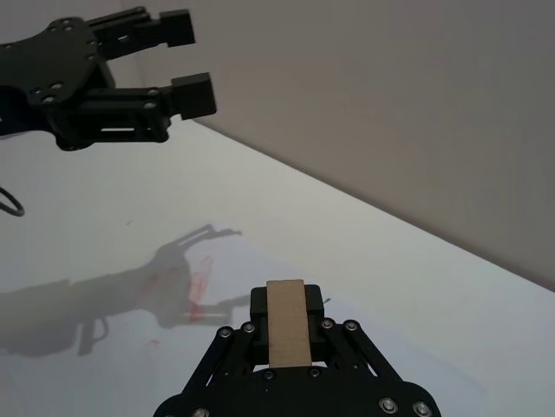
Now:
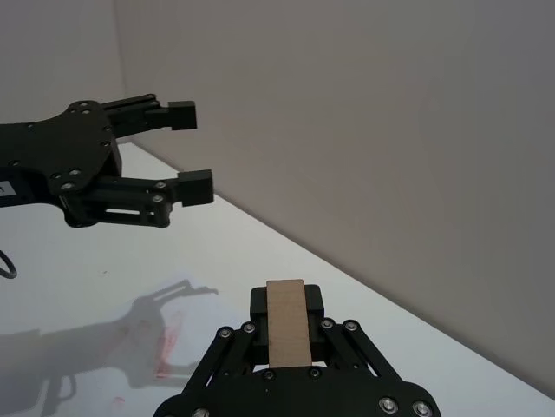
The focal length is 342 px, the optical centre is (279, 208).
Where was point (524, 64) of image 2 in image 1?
out of view
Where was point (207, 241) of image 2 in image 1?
[232, 186]
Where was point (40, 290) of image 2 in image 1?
[68, 241]
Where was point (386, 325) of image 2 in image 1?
[429, 261]
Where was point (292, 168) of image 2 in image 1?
[318, 100]
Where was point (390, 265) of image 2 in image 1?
[432, 197]
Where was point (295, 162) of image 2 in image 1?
[320, 93]
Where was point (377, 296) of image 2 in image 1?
[417, 233]
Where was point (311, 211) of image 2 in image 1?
[341, 147]
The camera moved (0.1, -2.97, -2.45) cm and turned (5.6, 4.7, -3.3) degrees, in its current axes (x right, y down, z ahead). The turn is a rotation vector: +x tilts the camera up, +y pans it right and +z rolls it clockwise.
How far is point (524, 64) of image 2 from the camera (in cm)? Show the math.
In image 1: out of view, so can't triangulate
Depth by eye ≈ 22.2 cm
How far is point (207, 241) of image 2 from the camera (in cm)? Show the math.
In image 1: (232, 186)
Lens distortion: small
Without the rotation = (232, 186) rotated by (-5.6, -4.7, 3.3) degrees = (204, 216)
Parallax in y = 216 - 241 = -25 px
Pixels from centre = 216 - 208 = 8 px
Depth = (focal length * move down - pixels from centre * move ahead) / parallax = (342 * (-2.97) - 8 * (-2.45)) / (-25) = (-1015.74 - (-19.6)) / (-25) = -996.14 / (-25) = 39.8 cm
